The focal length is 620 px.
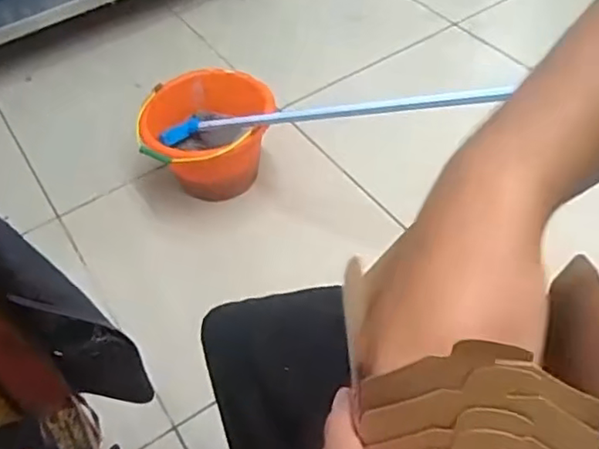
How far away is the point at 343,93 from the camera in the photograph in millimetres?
1644

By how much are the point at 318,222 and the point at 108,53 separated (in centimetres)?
87.4

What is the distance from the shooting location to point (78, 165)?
1654mm

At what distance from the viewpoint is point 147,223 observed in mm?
1350

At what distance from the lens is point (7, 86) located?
1625 mm

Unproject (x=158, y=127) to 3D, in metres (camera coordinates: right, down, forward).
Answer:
(-0.313, -0.215, 1.366)

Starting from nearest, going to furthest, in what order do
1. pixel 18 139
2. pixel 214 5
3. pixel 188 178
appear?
pixel 188 178
pixel 18 139
pixel 214 5

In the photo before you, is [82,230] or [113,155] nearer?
[82,230]

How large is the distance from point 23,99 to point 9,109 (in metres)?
0.045

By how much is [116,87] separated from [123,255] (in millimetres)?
630

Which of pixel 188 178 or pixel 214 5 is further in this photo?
pixel 214 5

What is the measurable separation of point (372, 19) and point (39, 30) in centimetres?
99.5

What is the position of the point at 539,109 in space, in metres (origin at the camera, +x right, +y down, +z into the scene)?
(0.115, -0.055, 0.300)

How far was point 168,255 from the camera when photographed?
1.344 metres

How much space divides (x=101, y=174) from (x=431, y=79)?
93.5 cm

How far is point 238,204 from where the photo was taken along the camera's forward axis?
1.364m

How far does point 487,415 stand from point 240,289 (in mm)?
1145

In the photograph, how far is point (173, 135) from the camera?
1.344 metres

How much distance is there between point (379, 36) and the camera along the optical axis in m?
1.980

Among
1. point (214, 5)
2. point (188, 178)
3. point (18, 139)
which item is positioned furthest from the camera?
point (214, 5)

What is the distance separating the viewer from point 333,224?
52.89 inches

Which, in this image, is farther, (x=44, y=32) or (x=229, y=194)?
(x=44, y=32)

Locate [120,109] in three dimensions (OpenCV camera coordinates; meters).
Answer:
(-0.501, -0.323, 1.721)
